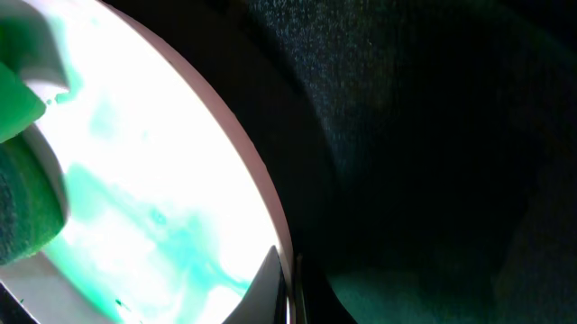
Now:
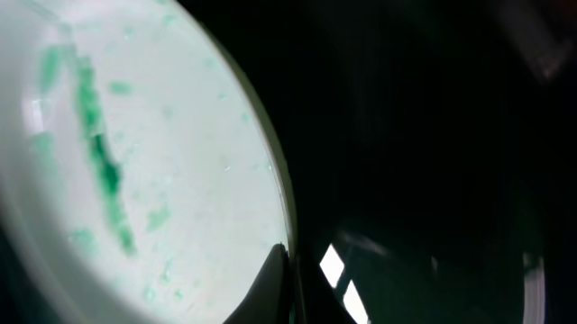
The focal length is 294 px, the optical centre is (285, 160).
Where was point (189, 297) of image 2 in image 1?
out of view
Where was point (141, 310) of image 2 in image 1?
out of view
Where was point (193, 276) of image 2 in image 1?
out of view
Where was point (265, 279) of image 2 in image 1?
on the gripper
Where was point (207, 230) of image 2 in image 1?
out of view
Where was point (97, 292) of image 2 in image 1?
out of view
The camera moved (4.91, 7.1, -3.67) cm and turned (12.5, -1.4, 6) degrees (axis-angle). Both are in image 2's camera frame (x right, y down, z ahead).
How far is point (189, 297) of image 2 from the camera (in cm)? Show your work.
Match in image 1: out of view, so can't triangulate
Depth ≈ 14.4 cm
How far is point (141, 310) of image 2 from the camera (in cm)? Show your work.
Match in image 1: out of view, so can't triangulate
Depth ≈ 15.8 cm
